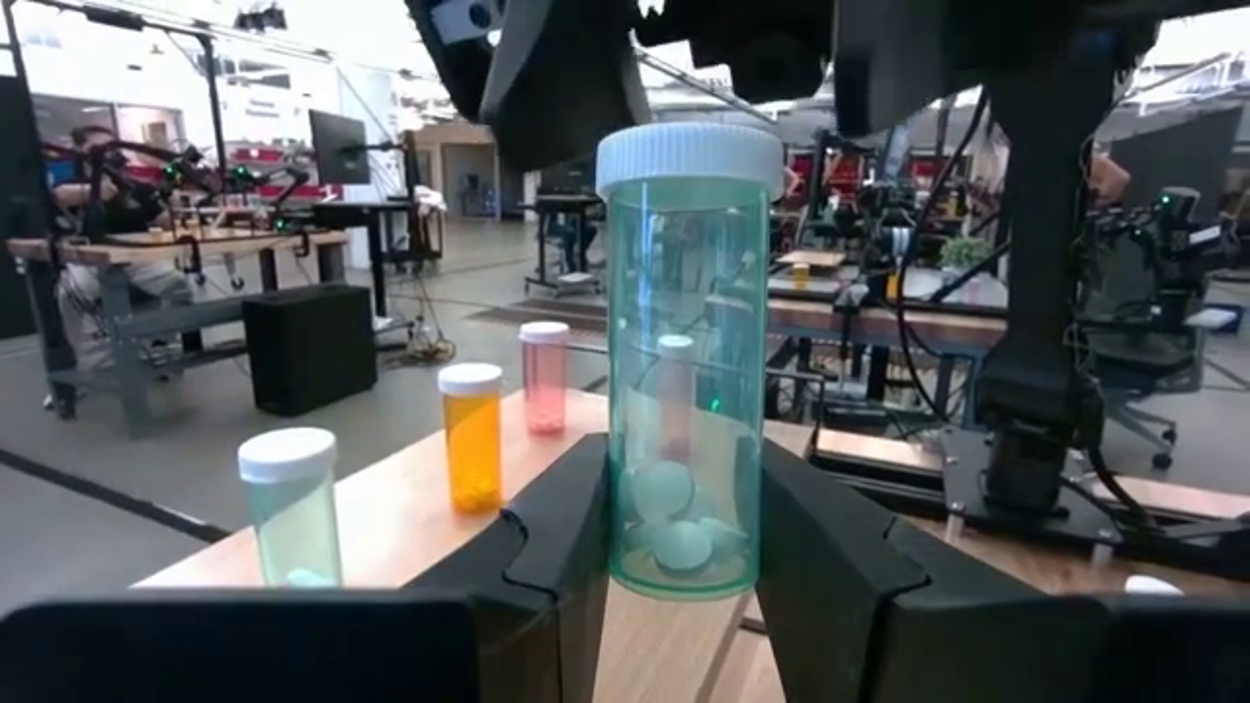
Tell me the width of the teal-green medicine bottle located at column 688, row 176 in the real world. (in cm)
2.2cm
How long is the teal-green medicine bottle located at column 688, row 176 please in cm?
6.6cm
